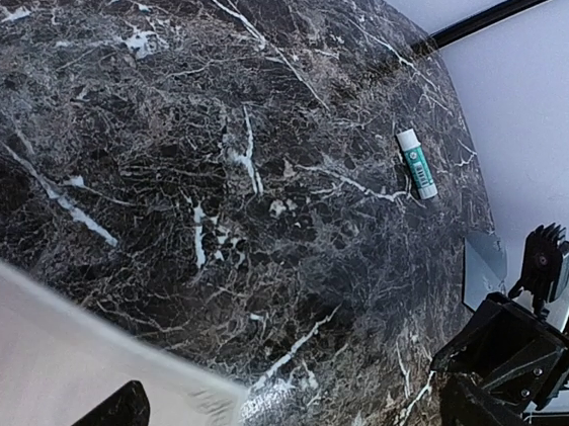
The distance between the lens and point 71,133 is 0.170 m.
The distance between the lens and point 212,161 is 0.232 m.
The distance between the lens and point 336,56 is 0.372 m.
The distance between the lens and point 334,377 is 0.261 m.
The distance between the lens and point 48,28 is 0.165 m.
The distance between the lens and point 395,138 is 0.418 m.
